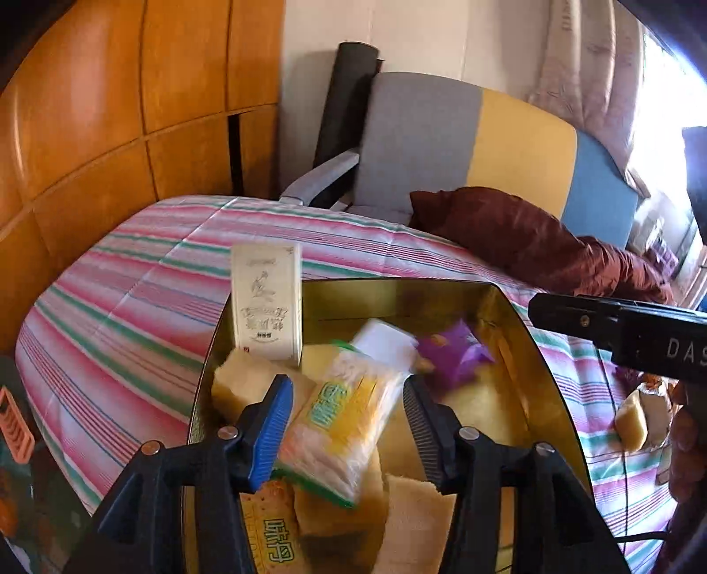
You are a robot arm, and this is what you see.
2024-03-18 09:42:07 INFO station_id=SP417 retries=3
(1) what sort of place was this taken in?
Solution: indoors, in a room with wood panelling
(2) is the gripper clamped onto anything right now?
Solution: no, its jaws are open and it doesn't look like it's gripping anything.
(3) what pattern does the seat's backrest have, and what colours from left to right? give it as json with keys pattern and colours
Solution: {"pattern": "colour blocks", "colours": ["grey", "yellow", "blue"]}
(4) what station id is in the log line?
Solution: the station id is SP417.
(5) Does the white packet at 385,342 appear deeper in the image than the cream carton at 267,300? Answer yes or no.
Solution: Yes.
